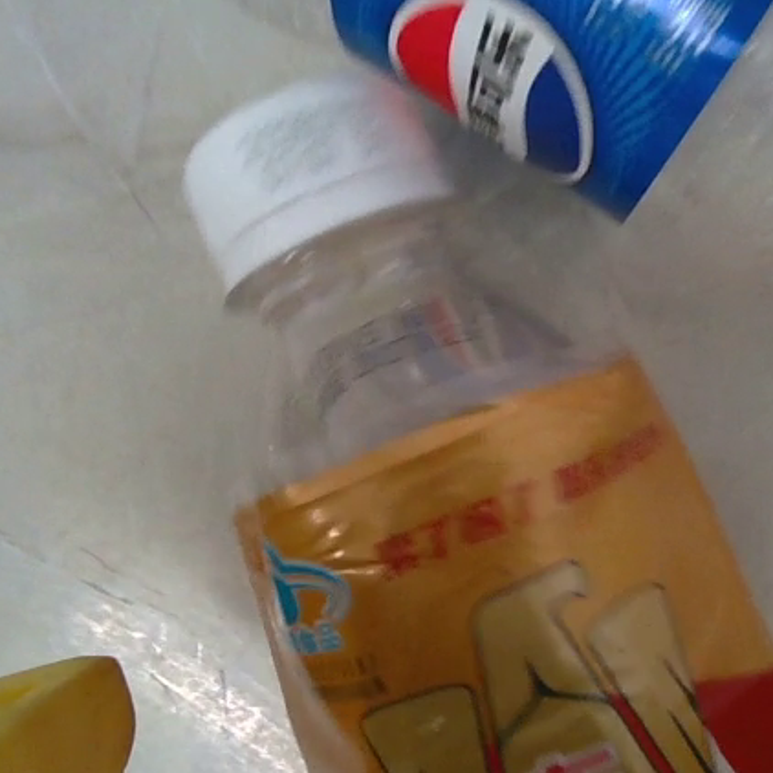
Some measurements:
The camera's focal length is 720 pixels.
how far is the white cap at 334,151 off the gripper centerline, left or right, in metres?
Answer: Looks like 0.017 m left.
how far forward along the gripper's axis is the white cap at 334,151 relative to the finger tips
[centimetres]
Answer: That'd be 1.6 cm.
